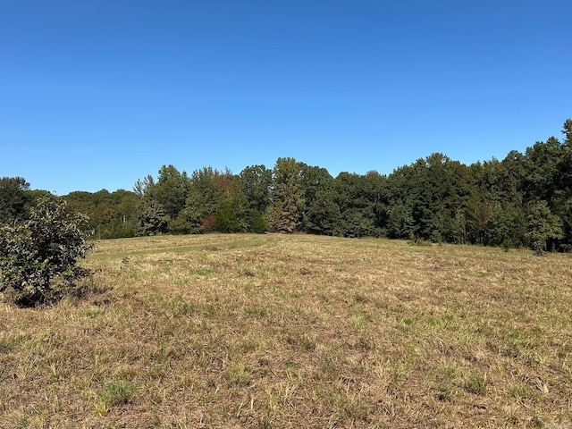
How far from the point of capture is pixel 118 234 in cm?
6856

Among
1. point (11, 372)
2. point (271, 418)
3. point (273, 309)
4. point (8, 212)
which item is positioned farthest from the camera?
point (8, 212)

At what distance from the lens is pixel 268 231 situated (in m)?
72.2

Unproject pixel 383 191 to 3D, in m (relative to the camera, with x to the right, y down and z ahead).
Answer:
(19.77, -4.60, 70.75)

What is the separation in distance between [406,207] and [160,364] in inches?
2580

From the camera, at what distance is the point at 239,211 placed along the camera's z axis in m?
68.2

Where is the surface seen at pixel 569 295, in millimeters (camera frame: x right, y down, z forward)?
(9480, 2702, 11703)

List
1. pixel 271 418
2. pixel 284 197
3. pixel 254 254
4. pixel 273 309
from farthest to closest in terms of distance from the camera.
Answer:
1. pixel 284 197
2. pixel 254 254
3. pixel 273 309
4. pixel 271 418

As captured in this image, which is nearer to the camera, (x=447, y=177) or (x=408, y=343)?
(x=408, y=343)

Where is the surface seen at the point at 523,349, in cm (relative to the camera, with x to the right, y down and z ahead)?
(458, 259, 676)

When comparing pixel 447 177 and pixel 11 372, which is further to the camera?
pixel 447 177

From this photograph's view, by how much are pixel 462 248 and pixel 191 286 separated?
99.1 feet

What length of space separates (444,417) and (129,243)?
39.8 metres

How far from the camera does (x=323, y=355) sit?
20.9 feet

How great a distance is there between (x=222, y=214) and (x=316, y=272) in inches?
1915

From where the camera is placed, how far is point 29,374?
5281 millimetres

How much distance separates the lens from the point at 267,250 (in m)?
27.0

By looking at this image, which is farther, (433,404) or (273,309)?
(273,309)

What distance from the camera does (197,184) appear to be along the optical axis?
241 feet

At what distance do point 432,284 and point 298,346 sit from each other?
8791 mm

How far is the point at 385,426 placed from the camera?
13.8ft

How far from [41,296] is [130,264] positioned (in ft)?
26.8

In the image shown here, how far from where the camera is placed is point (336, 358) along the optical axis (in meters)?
6.22
